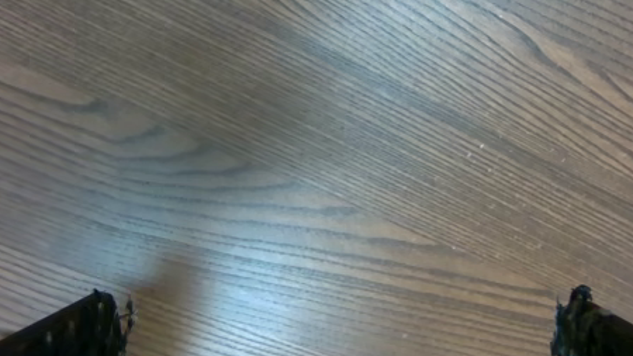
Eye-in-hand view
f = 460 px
Find the distance between the spot at (33, 289) and the camera. (Unit: cm) Leave out the unit.
Answer:
33.3
Which one is farther, camera-wise: the spot at (80, 320) or the spot at (609, 140)?
Answer:
spot at (609, 140)
What's nearer the camera in this picture, the spot at (314, 342) or the spot at (23, 59)?
Answer:
spot at (23, 59)
What's the straight distance from the spot at (609, 140) over to the spot at (23, 59)? (Unit: cm) Leave out the unit.
Answer:
39.4
Looking at this photo, what's the depth of the spot at (165, 277)? (Unit: cm) Leave out the unit.
Answer:
33.6
Looking at this photo, what's the depth of the spot at (27, 277)? (Unit: cm) Leave out the unit.
Answer:
33.0
How far are the spot at (27, 277) and the spot at (33, 289) from each other? (Unit: cm) Leave out the unit.
Answer:
0.9
